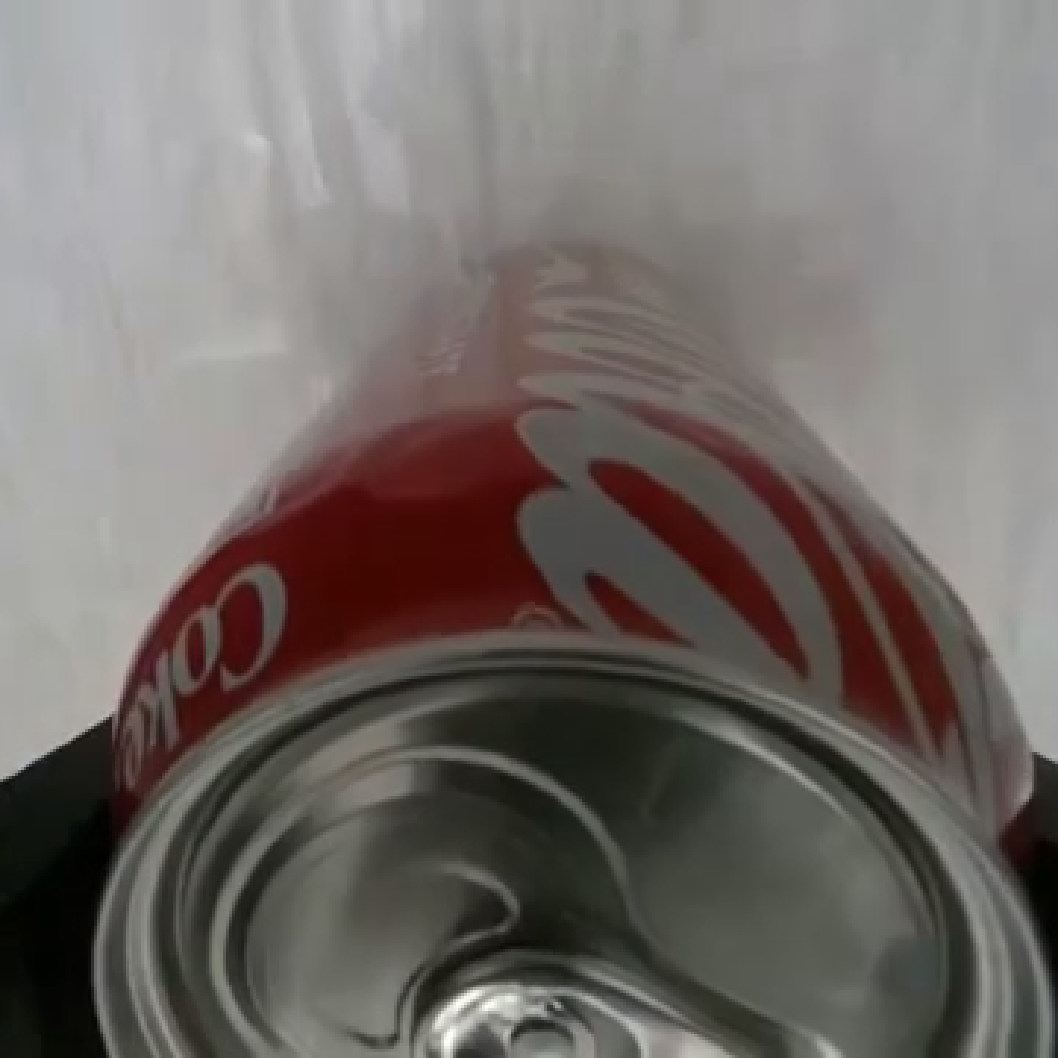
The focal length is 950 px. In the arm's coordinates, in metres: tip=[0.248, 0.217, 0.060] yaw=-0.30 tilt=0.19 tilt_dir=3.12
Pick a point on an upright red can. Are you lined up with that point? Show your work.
Upright red can: at (630, 559)
Spot straight below the gripper: (490, 704)
Error right in the picture ≈ 0.011 m
Error up in the picture ≈ 0.036 m
Picture right, in the arm's axes = (cos(yaw), sin(yaw)) = (cos(-0.30), sin(-0.30)) = (0.955, -0.296)
Picture up, in the arm's axes = (-sin(yaw), cos(yaw)) = (0.296, 0.955)
Move = error right × picture right + error up × picture up = 0.011 × (0.955, -0.296) + 0.036 × (0.296, 0.955) = (0.021, 0.031) m
Target = tip + move = (0.248, 0.217) + (0.021, 0.031) = (0.269, 0.248) m
Length of the move = √(0.021² + 0.031²) = 0.037 m
Lined up (within 0.02 m)? 0.037 ≥ 0.02, so no
